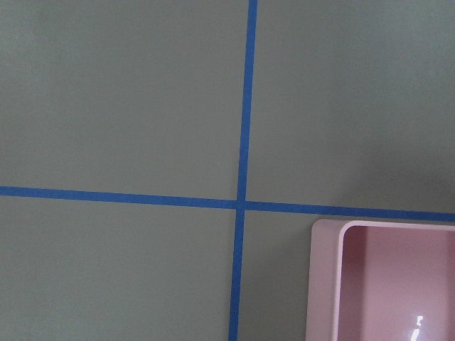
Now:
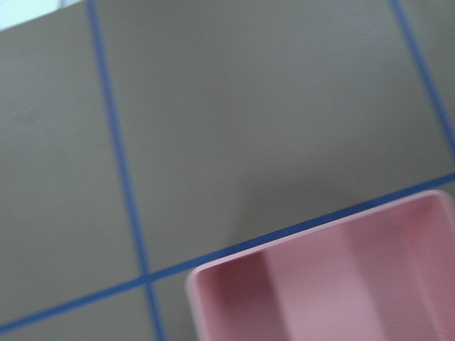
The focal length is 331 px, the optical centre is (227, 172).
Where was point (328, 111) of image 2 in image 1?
out of view
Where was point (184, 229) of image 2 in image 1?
[293, 172]
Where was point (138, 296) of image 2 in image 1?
[223, 220]
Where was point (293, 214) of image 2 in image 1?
[406, 199]
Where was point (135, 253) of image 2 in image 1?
[234, 176]
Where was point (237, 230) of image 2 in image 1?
[346, 193]
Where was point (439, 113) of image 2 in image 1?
out of view
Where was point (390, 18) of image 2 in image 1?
out of view
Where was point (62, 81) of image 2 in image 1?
out of view
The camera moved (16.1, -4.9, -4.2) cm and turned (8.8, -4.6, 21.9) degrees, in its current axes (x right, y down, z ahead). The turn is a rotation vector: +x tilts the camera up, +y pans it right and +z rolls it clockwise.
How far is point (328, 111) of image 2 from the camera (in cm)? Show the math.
Match in image 1: out of view, so can't triangulate
Estimated depth: about 41.5 cm
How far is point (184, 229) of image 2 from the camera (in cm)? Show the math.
Match in image 1: (293, 172)
Lens distortion: small
Without the rotation = (293, 172) rotated by (-8.8, 4.6, -21.9) degrees = (326, 192)
Disparity in x = 326 - 184 = 142 px
Pixels from centre = 326 - 227 = 99 px
Depth = (focal length * move right - pixels from centre * move ahead) / disparity = (331 * 16.1 - 99 * (-4.2)) / 142 = (5329.1 - (-415.8)) / 142 = 5744.9 / 142 = 40.5 cm
